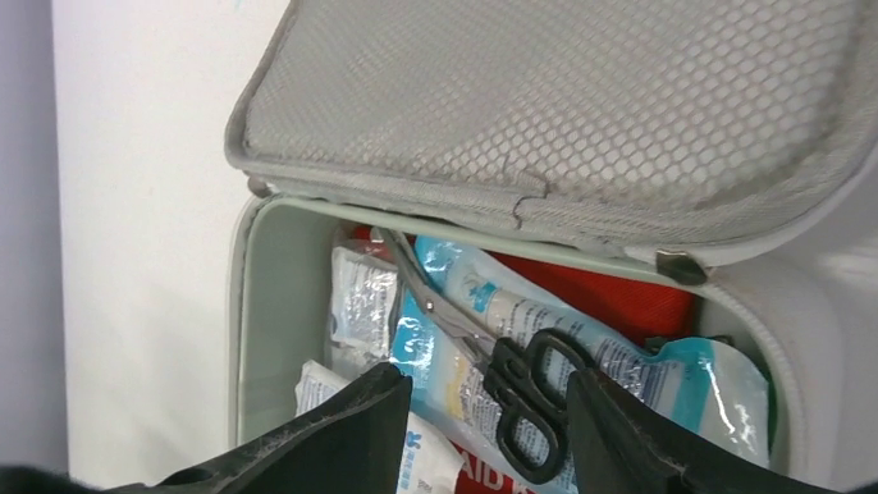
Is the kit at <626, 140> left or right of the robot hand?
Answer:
That's right.
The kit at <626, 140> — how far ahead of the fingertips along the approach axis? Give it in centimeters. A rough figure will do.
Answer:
About 4 cm.
